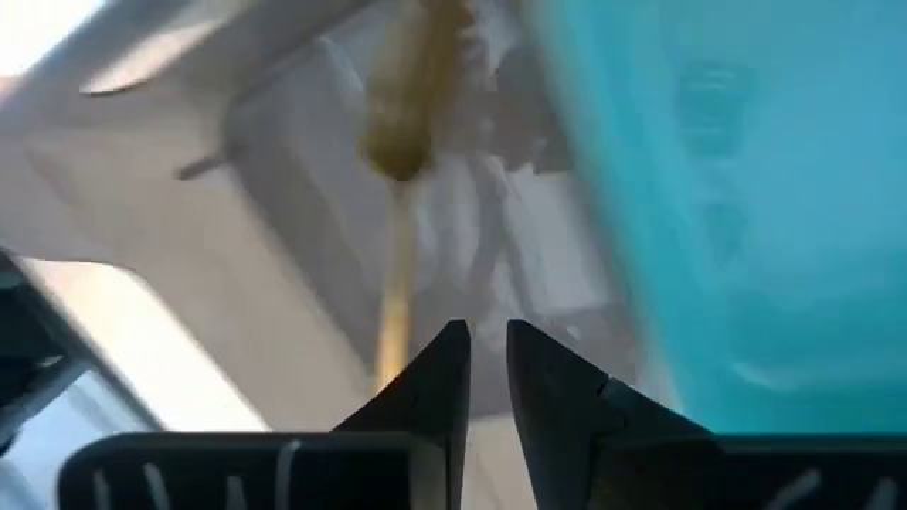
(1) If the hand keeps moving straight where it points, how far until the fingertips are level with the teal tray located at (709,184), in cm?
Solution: 4.9 cm
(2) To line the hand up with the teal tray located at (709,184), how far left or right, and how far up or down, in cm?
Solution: right by 7.1 cm and up by 2.6 cm
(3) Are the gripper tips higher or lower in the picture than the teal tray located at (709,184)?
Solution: lower
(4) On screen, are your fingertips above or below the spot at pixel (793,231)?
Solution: below
